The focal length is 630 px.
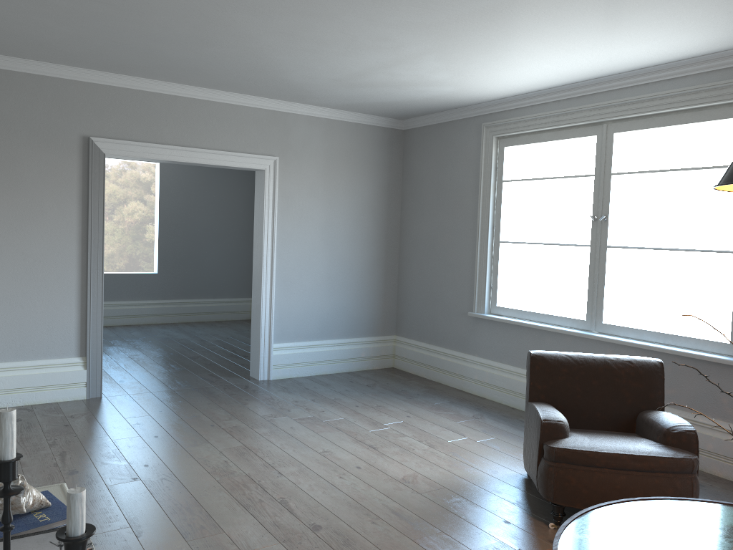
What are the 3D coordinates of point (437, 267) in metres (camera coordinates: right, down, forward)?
(0.73, -0.04, 6.57)

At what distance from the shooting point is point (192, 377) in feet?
20.6

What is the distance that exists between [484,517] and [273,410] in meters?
2.32

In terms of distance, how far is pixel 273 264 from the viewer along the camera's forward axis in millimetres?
6238

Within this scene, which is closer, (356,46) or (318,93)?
(356,46)

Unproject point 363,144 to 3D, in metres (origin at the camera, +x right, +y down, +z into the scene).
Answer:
(-0.03, -1.35, 6.77)

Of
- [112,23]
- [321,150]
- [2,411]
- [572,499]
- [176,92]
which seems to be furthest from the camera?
[321,150]

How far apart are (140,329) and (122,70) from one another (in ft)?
15.7

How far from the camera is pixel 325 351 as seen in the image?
21.8ft

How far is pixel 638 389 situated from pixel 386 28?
8.70 ft

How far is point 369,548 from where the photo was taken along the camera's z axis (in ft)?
9.85

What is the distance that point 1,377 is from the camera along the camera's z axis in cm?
501

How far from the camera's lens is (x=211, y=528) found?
3144 millimetres

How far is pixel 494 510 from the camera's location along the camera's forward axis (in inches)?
137

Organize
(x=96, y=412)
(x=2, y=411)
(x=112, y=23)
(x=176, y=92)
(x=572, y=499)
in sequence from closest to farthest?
(x=2, y=411) → (x=572, y=499) → (x=112, y=23) → (x=96, y=412) → (x=176, y=92)

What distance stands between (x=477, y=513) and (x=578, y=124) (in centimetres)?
321

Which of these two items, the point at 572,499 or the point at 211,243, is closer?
the point at 572,499

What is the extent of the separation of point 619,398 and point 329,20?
2836 mm

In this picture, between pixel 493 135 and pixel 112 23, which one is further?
pixel 493 135

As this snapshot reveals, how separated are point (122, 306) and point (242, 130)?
14.9 ft

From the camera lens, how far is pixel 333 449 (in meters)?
4.36

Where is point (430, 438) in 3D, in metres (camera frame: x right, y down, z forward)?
(0.47, 1.23, 4.67)

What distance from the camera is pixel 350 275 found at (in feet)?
22.3
